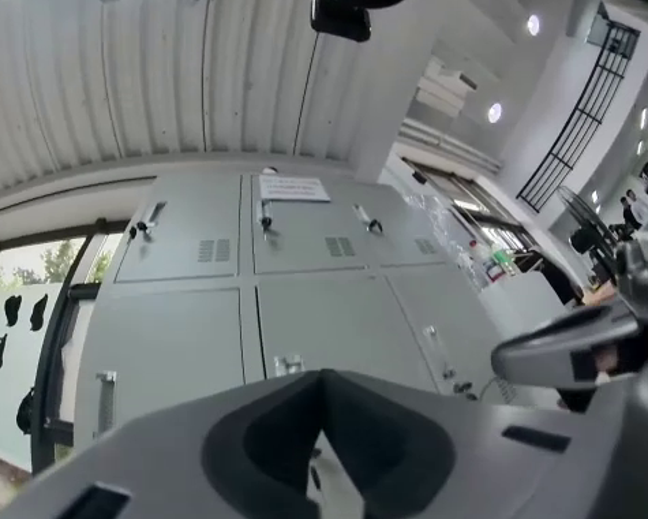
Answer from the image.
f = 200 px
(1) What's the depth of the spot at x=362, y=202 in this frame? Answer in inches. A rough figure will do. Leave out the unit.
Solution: 27
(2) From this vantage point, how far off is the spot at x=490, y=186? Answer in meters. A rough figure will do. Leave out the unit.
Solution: 4.57
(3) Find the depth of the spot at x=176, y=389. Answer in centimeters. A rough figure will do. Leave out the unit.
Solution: 22
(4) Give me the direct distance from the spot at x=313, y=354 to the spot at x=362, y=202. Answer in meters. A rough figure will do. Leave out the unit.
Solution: 0.53
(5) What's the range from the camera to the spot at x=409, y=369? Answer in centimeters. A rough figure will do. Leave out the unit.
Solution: 33
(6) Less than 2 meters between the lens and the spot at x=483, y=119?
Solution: No
